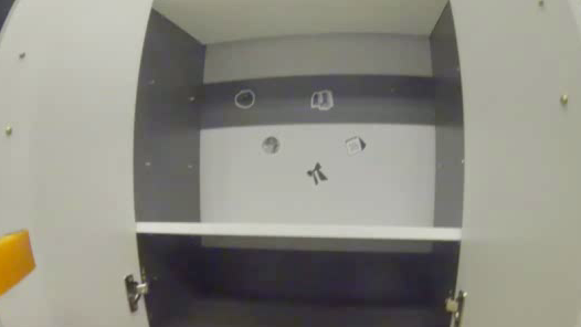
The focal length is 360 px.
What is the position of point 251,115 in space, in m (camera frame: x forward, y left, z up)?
(0.754, 0.084, 0.119)

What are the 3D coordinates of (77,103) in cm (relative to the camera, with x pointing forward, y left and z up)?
(38.3, 26.3, 10.2)

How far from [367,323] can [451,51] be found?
0.54 m

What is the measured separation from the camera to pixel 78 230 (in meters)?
0.37

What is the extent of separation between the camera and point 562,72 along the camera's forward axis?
0.19m

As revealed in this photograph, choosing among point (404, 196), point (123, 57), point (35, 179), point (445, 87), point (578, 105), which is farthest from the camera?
point (404, 196)

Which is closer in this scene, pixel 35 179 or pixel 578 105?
pixel 578 105

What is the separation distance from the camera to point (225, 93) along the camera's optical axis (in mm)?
770

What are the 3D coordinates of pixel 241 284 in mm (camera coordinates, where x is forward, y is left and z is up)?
(694, 106, -283)

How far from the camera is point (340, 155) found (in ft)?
2.33

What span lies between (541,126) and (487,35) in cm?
16.5

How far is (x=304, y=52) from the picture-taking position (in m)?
0.74

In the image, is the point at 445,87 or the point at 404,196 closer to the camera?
the point at 445,87

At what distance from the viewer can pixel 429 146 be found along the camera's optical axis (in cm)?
67.2

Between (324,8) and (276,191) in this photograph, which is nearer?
(324,8)

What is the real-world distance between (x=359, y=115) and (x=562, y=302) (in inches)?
23.01

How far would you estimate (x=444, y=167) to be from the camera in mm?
589

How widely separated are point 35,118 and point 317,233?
0.37 metres

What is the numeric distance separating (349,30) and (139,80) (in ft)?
1.43

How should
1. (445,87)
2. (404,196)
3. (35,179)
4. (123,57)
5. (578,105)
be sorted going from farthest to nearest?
(404,196)
(445,87)
(123,57)
(35,179)
(578,105)

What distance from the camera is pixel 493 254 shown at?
29.5cm

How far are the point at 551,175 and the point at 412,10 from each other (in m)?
0.51

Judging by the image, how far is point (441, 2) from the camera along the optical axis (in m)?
0.53
